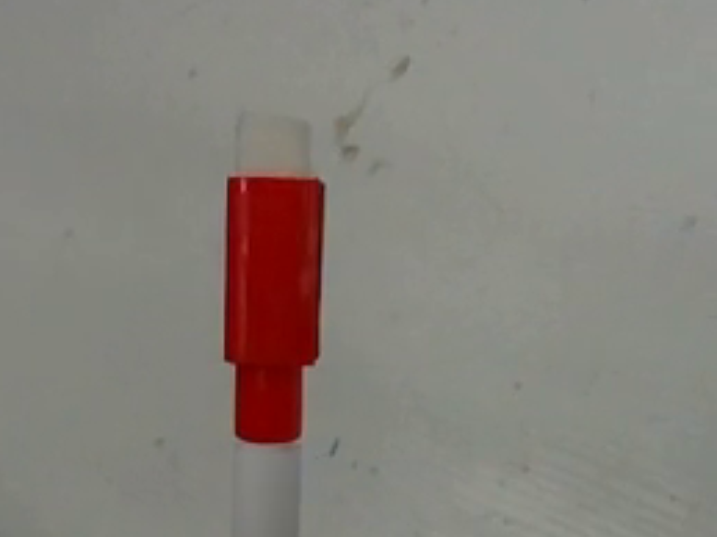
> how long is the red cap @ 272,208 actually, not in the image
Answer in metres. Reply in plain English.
Judging from the image, the red cap @ 272,208 is about 0.032m long.
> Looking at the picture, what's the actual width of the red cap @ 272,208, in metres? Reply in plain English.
Edge to edge, the red cap @ 272,208 spans 0.011m.
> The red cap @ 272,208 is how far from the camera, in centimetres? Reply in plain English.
In this image, the depth of the red cap @ 272,208 is roughly 13.0cm.
